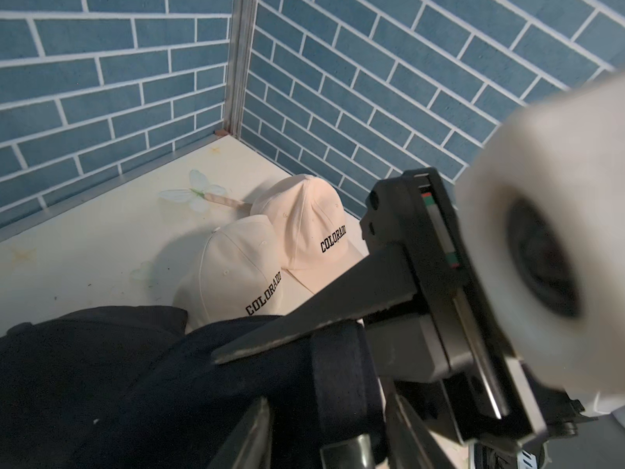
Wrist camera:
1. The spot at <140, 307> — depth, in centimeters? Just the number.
33.1
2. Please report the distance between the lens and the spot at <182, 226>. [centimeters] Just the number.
46.5
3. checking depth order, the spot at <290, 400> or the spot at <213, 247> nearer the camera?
spot at <290, 400>
